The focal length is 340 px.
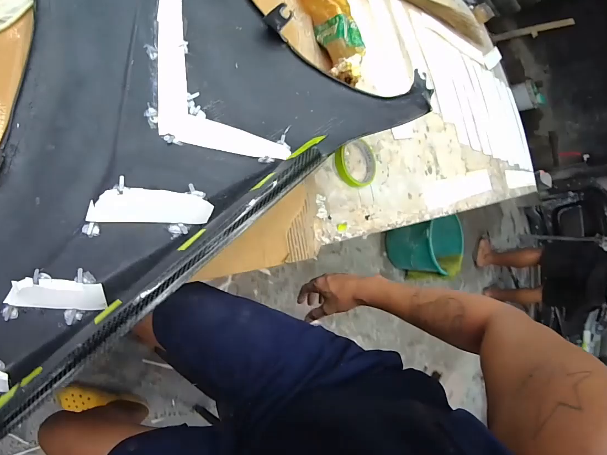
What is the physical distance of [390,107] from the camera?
0.515m

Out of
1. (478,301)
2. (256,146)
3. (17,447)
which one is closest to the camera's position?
(478,301)

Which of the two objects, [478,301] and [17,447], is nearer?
[478,301]

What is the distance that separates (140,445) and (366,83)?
2.558 ft

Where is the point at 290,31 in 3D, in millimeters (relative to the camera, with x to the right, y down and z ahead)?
(-12, -356, 545)

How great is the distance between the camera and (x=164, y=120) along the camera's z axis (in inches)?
15.83

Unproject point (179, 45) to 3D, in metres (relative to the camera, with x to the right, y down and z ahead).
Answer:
(-0.169, -0.265, 0.414)

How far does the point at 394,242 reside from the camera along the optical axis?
141.1 centimetres

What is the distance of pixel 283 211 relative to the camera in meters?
0.502

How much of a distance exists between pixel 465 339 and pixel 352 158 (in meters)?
0.370

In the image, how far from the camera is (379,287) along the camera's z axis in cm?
50.1

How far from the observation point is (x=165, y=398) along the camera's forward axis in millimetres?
847

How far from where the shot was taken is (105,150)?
1.136ft

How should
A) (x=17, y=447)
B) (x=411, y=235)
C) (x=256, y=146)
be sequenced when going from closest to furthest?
(x=256, y=146) < (x=17, y=447) < (x=411, y=235)

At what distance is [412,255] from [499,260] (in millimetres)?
1013

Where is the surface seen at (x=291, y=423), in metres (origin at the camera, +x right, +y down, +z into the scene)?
(-0.006, 0.254, 0.389)

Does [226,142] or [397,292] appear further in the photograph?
[397,292]

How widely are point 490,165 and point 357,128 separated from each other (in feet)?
2.315

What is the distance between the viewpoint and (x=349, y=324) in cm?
128.9

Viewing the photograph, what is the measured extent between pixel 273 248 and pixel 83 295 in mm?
274

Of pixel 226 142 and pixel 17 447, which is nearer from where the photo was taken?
pixel 226 142

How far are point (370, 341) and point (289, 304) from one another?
1.472 ft

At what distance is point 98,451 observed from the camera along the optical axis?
1.112 feet
